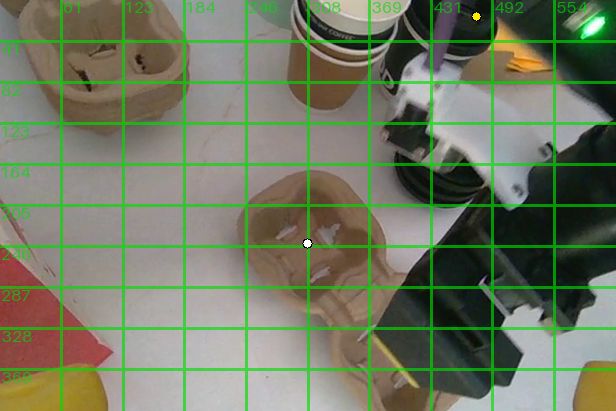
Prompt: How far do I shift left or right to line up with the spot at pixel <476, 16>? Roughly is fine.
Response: right by 12 centimetres

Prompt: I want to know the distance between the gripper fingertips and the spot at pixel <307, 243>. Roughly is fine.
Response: 31 centimetres

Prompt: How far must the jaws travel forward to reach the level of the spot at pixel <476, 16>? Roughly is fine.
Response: 36 centimetres

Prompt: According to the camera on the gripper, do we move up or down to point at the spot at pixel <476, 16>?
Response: up

